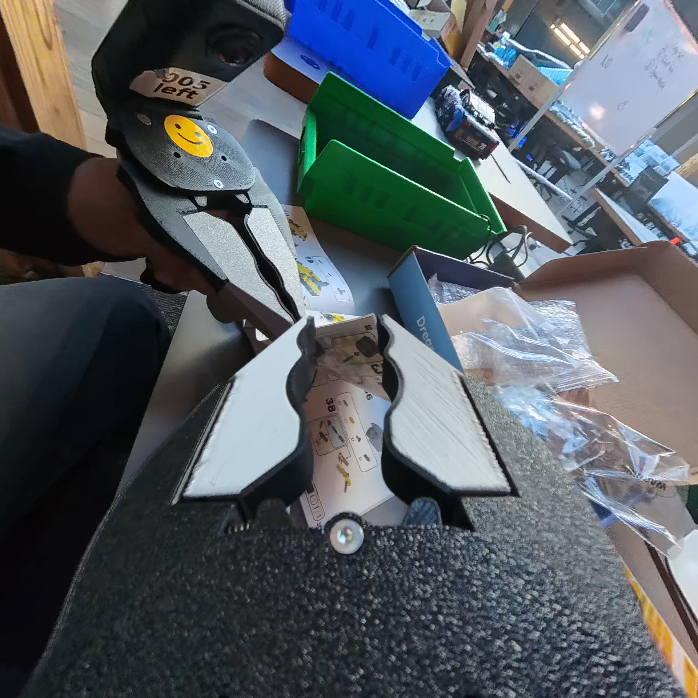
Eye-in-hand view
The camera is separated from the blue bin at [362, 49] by 514 millimeters.
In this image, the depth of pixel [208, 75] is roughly 148 millimeters.
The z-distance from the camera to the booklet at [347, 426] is 265 millimeters.
